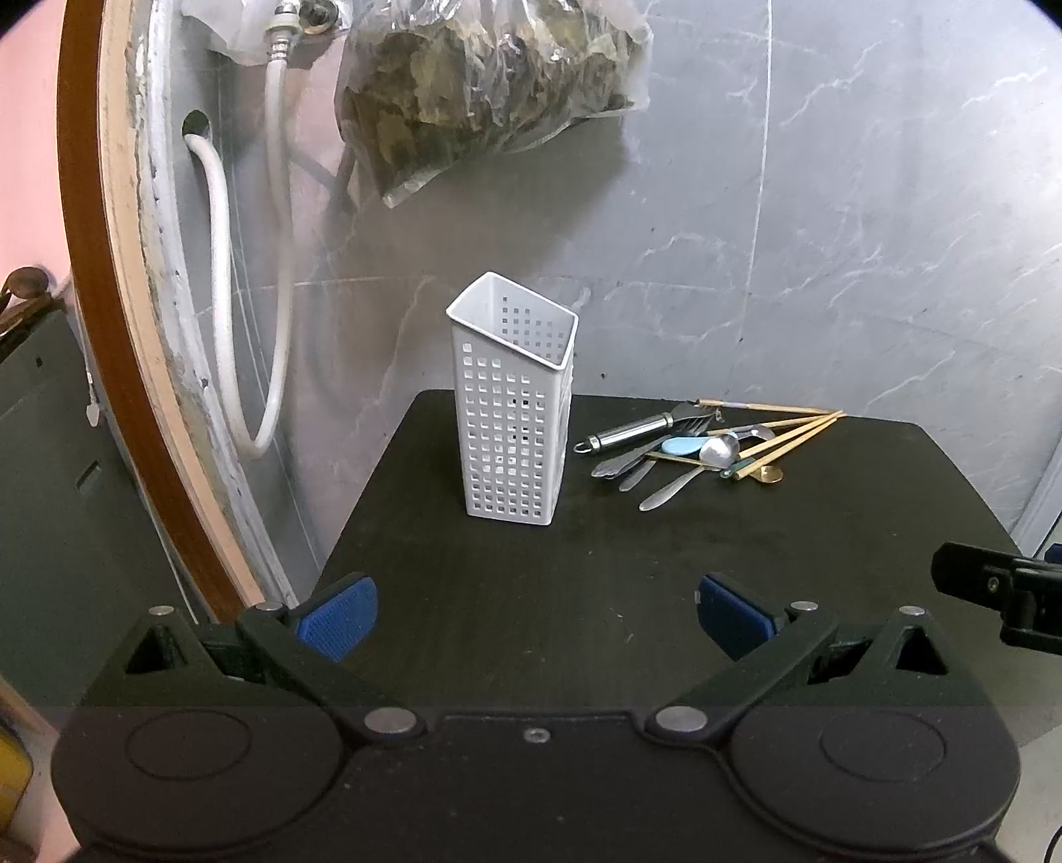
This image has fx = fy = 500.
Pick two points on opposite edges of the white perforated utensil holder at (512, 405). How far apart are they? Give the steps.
Physical size ≈ 19.7 cm
Edge pixels: (494, 519), (515, 282)
Size in pixels = √((515 − 494)² + (519 − 282)²) = 238 px
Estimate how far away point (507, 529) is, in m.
0.392
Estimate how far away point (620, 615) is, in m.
0.324
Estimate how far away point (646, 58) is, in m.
0.303
